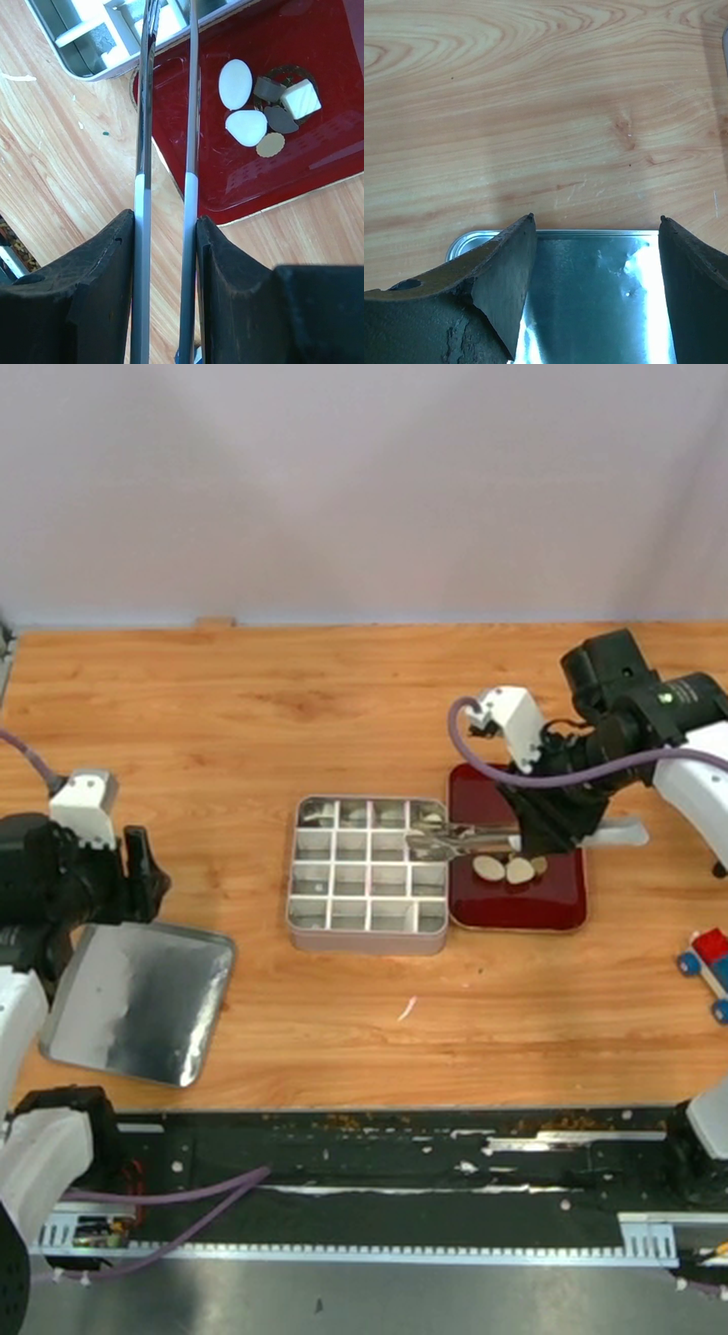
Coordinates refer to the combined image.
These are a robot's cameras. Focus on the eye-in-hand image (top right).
### How big is the depth gap between the shiny tin lid at (592, 289) and pixel (686, 344)? Answer in a sentence.
The gap is 14.6 cm.

### Distance of pixel (674, 251) from the lens? Tell me briefly.
11.1 cm, roughly.

### closer one? pixel (407, 290) / pixel (448, 145)
Answer in a sentence.
Pixel (407, 290) is nearer the lens.

